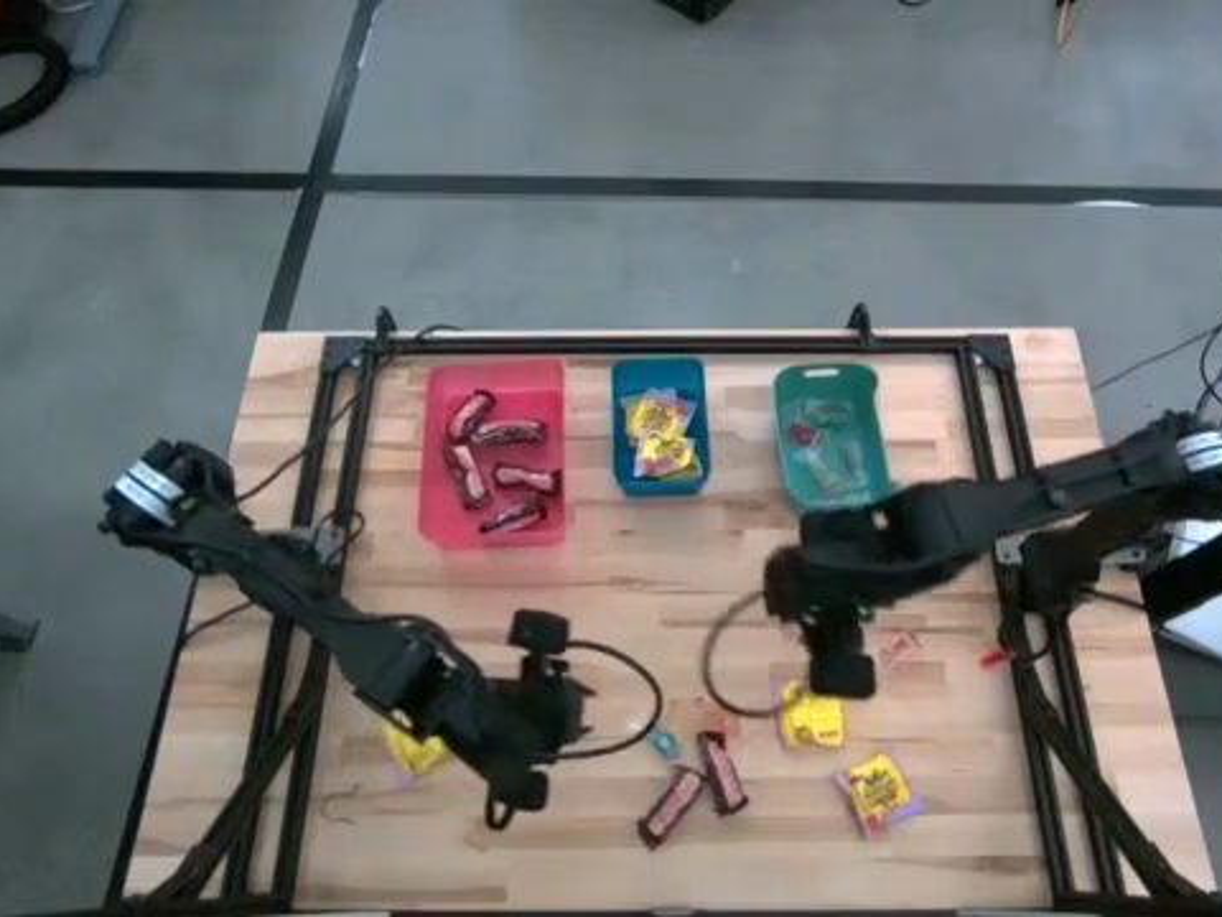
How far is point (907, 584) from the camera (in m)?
0.635
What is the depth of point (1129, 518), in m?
0.765
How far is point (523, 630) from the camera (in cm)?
82.6
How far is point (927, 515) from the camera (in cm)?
62.5
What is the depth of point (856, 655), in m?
0.746
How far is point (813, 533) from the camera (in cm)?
80.6
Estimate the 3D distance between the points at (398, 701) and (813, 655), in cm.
36.9
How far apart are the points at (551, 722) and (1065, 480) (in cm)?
48.3
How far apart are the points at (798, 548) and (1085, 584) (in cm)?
42.5
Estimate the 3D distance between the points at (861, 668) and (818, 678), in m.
0.042
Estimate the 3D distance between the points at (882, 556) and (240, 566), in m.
0.510
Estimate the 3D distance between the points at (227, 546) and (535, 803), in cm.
36.7
